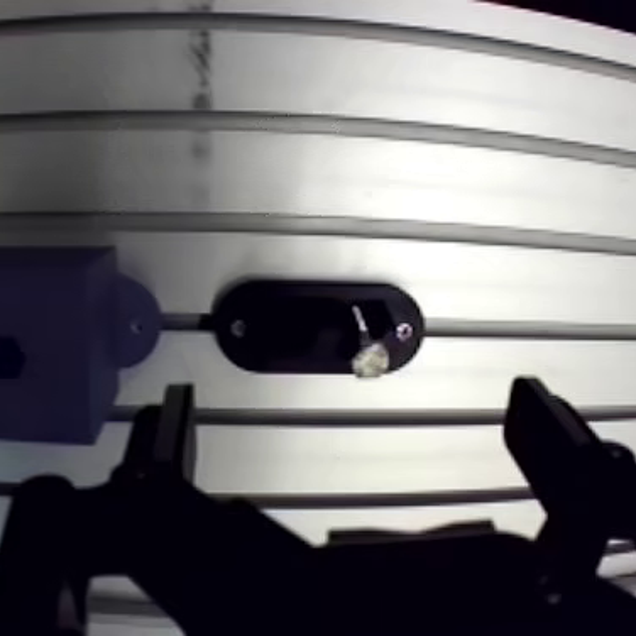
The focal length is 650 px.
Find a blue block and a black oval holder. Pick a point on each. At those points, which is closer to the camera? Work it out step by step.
Blue block: at (34, 381), depth ~ 25.7 cm
Black oval holder: at (279, 325), depth ~ 31.3 cm
Comparison: 25.7 < 31.3
Answer: blue block
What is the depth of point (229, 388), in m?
0.333
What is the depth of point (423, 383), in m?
0.334
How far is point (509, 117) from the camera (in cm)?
30.3
